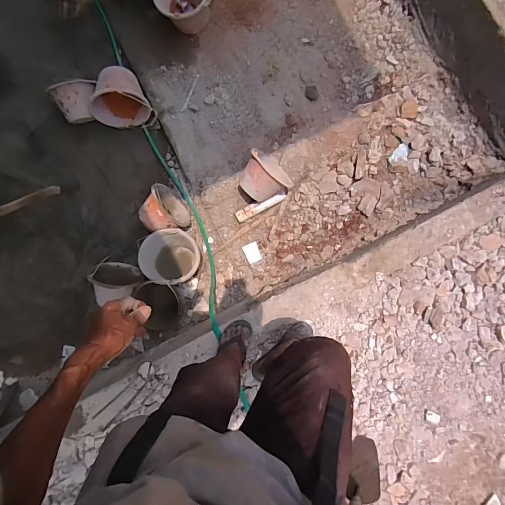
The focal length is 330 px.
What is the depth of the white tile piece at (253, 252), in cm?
173.1
